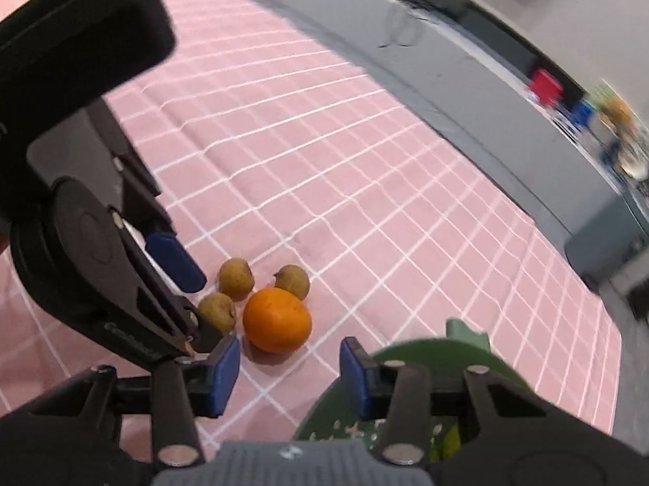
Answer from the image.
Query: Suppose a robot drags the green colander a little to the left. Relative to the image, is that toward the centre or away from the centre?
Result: Toward the centre.
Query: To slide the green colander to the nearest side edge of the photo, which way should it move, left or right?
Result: Right.
